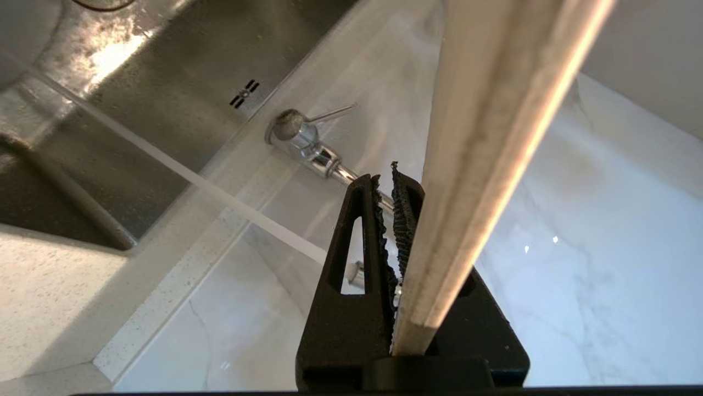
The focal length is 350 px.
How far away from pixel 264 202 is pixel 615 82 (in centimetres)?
62.0

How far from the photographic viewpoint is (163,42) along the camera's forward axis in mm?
503

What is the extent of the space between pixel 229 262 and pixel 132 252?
0.134 m

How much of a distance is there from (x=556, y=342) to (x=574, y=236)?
6.30 inches

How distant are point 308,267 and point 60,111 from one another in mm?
393

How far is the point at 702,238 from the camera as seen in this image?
526mm

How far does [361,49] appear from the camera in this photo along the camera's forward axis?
601 millimetres

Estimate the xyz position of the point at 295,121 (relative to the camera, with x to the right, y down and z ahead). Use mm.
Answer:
(-71, -98, 451)

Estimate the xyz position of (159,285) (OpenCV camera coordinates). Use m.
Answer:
(-0.273, 0.125, 0.502)

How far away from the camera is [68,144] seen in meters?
0.466

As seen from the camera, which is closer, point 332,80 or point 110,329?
point 110,329

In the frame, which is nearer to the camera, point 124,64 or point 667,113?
point 124,64

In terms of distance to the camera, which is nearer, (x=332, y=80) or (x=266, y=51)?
(x=266, y=51)

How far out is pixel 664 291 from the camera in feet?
1.659

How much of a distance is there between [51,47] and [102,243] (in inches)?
9.68

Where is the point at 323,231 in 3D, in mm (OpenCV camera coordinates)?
(-43, 50, 539)

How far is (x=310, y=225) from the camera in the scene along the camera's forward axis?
54.3 cm

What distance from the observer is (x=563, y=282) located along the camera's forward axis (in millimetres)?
515

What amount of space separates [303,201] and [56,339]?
0.335 meters

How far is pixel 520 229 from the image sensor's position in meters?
0.542

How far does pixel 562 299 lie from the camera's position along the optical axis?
1.666ft
